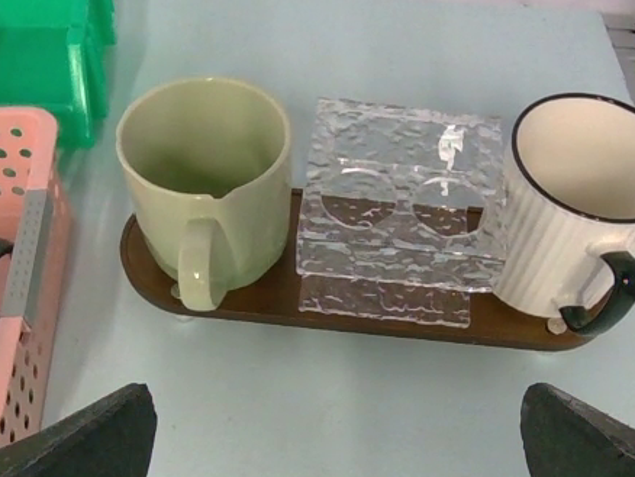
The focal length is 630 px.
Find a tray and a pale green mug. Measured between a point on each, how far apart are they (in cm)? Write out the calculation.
Tray: at (261, 303), depth ≈ 36.3 cm
Pale green mug: at (202, 134), depth ≈ 35.0 cm
Difference in the image plane ≈ 10.0 cm
Depth difference = 36.3 − 35.0 = 1.3 cm
Straight-line distance = √(difference in the image plane² + depth difference²) = √(10.0² + 1.3²) = 10.1 cm
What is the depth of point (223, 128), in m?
0.349
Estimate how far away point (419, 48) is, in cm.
54.3
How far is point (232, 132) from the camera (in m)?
0.350
